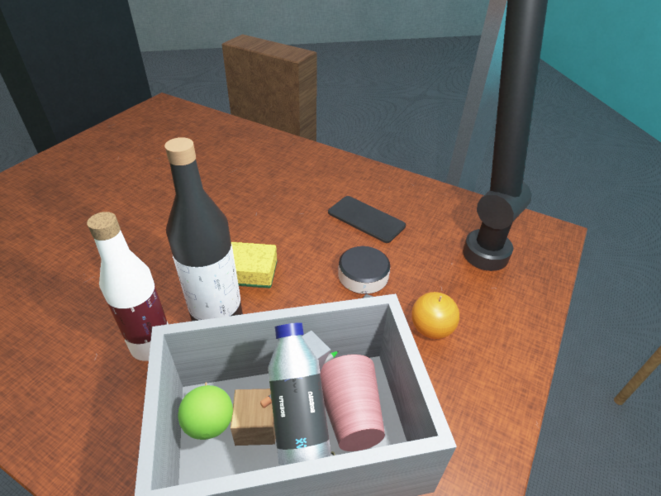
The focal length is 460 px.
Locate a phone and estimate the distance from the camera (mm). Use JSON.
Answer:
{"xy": [367, 219], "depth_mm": 874}

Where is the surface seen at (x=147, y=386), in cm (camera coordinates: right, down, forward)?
(-19.3, 14.6, 48.3)

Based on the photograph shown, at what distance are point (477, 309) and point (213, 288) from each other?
411 millimetres

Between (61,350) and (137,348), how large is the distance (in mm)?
124

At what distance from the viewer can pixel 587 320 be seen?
5.616 ft

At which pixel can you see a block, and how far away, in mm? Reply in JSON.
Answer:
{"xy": [252, 418], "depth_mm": 532}

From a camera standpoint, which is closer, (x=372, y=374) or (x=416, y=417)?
(x=416, y=417)

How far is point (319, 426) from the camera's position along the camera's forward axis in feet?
1.492

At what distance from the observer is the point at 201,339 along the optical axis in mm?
552

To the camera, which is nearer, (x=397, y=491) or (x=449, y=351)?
(x=397, y=491)

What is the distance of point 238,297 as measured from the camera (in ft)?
2.169

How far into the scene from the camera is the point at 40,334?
67.1 centimetres

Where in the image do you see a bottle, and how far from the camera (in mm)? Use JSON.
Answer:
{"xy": [200, 240], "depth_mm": 547}

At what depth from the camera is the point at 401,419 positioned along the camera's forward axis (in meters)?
0.581

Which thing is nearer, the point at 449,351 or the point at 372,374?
the point at 372,374

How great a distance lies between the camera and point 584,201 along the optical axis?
2263 millimetres

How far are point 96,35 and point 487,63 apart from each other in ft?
5.349

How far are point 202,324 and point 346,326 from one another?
7.06 inches

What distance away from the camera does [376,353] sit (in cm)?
64.9

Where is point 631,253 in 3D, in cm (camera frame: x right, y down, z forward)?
(131.2, 2.3, 199.2)
